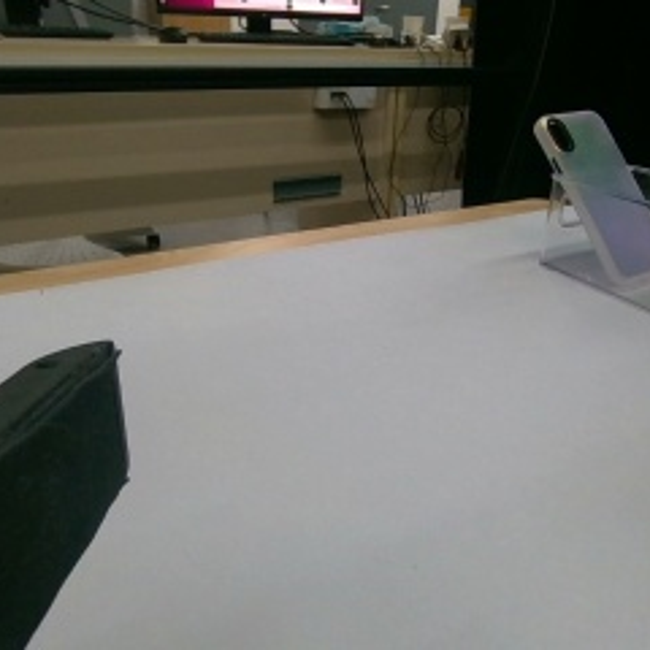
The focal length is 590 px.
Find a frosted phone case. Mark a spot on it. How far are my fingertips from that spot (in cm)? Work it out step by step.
Where the fingertips would meet: at (392, 363), depth ≈ 11.4 cm
Frosted phone case: at (602, 188), depth ≈ 44.7 cm
Ahead = object depth − fingertip depth = 44.7 − 11.4 = 33.3 cm
Right of the fingertips ≈ 18.9 cm
Down from the fingertips ≈ -11.2 cm
Total distance = √(ahead² + right² + down²) = √(33.3² + 18.9² + (-11.2)²) = 39.9 cm
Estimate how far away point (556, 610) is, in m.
0.19
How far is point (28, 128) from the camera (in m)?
1.24
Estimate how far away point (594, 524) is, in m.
0.23
